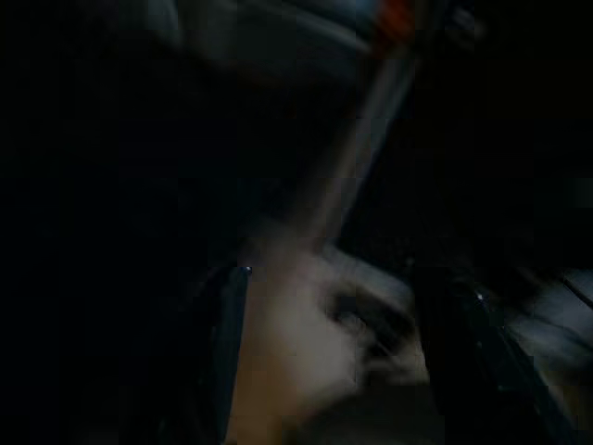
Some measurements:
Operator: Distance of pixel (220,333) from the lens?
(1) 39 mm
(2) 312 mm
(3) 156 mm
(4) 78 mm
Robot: (4)
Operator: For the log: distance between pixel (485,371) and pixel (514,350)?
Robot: 8 mm
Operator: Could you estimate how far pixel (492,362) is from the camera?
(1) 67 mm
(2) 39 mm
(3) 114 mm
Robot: (1)
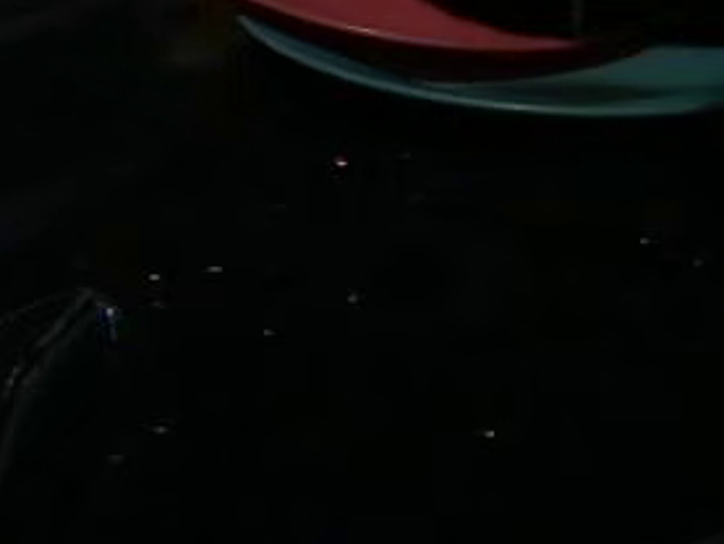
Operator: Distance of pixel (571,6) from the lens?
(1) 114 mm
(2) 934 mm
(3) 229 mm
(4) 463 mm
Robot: (3)
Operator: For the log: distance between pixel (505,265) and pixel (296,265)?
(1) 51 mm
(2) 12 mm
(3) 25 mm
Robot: (1)
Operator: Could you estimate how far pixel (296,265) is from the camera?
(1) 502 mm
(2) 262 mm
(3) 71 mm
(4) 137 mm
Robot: (2)
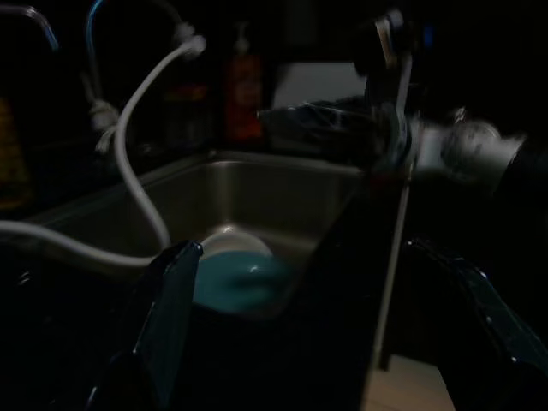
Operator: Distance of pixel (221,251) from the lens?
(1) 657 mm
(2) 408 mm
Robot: (1)
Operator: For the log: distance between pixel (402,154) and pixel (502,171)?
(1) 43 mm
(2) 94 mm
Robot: (2)
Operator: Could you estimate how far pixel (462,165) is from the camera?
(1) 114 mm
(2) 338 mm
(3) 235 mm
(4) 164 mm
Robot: (2)
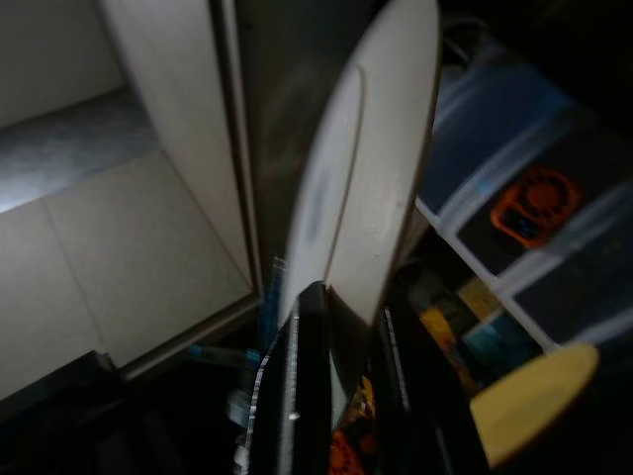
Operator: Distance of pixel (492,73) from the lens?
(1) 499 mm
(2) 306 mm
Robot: (1)
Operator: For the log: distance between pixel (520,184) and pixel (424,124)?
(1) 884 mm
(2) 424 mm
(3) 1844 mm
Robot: (2)
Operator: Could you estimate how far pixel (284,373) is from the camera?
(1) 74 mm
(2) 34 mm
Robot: (1)
